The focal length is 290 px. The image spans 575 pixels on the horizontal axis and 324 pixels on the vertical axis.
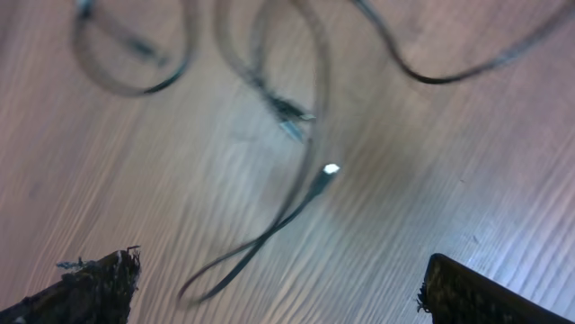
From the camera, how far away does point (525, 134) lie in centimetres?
25.7

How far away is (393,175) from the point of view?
272 millimetres

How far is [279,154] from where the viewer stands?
0.283 m

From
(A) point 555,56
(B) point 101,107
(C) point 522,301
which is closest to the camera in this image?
(C) point 522,301

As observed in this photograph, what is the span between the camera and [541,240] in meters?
0.260

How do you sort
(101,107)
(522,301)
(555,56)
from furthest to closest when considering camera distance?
(101,107) > (555,56) > (522,301)

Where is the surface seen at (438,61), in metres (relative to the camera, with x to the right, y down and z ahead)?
(0.139, -0.090, 0.262)

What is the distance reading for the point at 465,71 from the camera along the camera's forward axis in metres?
0.260

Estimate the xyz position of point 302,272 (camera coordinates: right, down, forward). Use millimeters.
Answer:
(17, 110, 286)

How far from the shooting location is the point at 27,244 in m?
0.320

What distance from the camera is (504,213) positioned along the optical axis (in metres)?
0.262

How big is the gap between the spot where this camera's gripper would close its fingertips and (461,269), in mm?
51

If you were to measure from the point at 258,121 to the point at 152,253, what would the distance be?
17.7 centimetres

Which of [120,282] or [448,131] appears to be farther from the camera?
[448,131]

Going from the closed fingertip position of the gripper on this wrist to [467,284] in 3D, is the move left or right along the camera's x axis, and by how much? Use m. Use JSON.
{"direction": "right", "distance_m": 0.047}

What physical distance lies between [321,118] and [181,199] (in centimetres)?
16.3

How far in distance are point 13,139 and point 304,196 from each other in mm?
323

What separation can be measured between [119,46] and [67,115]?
0.305 ft

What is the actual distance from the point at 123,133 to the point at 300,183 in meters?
0.191

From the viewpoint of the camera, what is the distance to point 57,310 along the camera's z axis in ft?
0.200

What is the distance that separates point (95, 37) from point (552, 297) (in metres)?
0.507

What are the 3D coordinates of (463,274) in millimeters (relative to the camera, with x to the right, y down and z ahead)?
(47, 30, 76)

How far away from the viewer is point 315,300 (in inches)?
11.27

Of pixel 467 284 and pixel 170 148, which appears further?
pixel 170 148

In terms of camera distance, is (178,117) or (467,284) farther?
(178,117)

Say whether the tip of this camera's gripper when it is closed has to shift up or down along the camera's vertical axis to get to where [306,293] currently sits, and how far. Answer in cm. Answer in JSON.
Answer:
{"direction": "down", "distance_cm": 9.6}

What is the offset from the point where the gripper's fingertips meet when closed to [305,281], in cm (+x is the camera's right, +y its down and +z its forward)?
(2.1, 8.4, 19.2)
